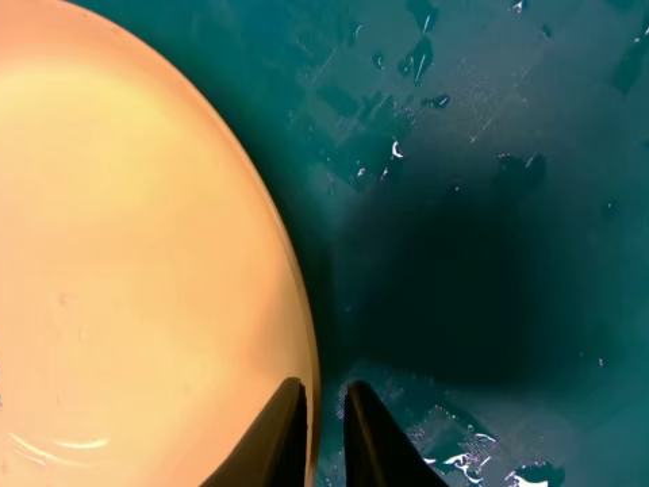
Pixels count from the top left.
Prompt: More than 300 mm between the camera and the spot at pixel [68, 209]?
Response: No.

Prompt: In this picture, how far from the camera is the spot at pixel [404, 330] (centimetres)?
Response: 11.0 cm.

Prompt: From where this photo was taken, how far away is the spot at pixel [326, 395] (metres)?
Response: 0.117 m.

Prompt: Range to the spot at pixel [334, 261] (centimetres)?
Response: 11.3 cm.

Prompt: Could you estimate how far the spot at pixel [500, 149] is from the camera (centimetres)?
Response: 10.0 cm.

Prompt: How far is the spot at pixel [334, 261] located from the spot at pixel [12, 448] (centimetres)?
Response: 12.5 cm.

